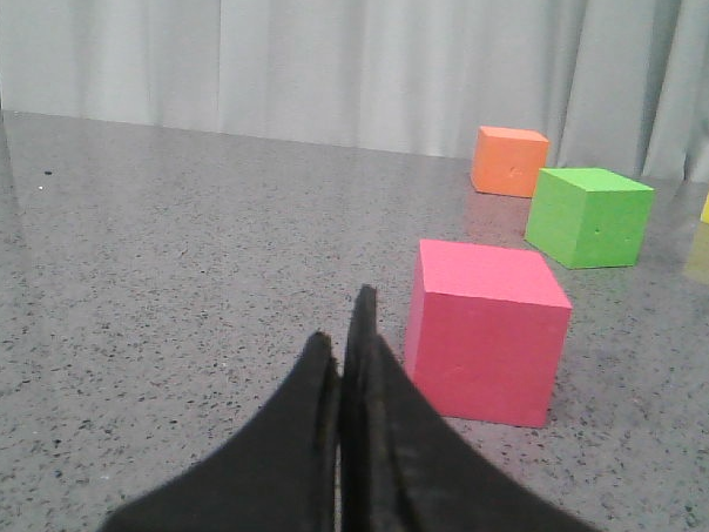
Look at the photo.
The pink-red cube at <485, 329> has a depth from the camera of 0.24 meters.
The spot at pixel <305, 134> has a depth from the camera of 0.75 meters.
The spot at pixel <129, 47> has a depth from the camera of 0.72 meters.
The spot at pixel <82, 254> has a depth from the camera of 0.38 meters.
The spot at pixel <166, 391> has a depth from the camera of 0.26 meters.
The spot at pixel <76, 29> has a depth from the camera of 0.71 meters.
